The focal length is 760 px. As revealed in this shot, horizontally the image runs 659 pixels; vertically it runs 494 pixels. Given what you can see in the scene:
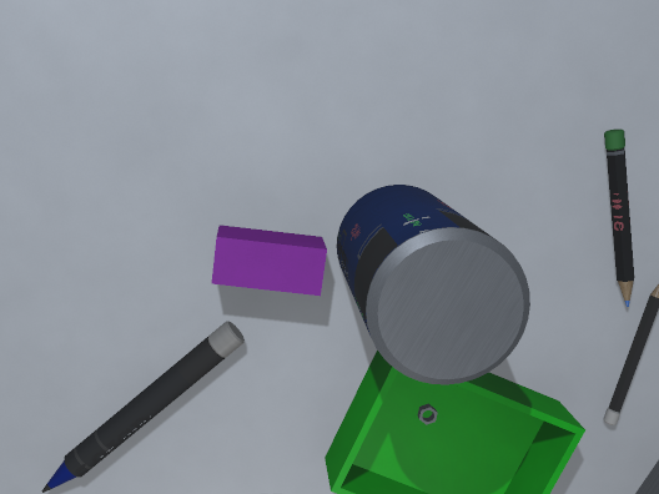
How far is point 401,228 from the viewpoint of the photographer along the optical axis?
0.32 meters

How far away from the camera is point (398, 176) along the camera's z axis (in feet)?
1.37

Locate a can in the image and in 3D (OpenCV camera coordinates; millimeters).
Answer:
[431, 286], at (40, 15, 305)

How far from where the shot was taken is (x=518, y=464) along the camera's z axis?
461 mm

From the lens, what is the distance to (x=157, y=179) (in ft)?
1.33

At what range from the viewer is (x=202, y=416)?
1.441 feet

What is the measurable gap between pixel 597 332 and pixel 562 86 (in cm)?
14.1

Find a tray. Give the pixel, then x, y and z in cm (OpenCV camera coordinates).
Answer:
(454, 455), at (7.3, 12.2, 45.6)

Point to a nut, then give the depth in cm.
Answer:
[429,418], 44.7 cm

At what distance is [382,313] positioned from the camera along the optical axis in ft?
1.00

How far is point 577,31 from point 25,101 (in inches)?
11.45

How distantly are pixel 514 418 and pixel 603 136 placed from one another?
16.6cm

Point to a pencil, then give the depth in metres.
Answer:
(620, 210), 0.424 metres

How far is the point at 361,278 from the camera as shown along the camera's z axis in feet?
1.07

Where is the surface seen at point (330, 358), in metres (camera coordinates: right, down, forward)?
(0.000, 0.064, 0.438)

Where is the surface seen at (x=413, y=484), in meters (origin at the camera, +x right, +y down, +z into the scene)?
(0.049, 0.140, 0.458)

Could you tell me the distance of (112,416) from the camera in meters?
0.43

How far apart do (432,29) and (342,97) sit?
5.8 centimetres

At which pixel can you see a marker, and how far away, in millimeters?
[147,403], 418 millimeters

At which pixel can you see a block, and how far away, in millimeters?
(268, 260), 391 millimeters
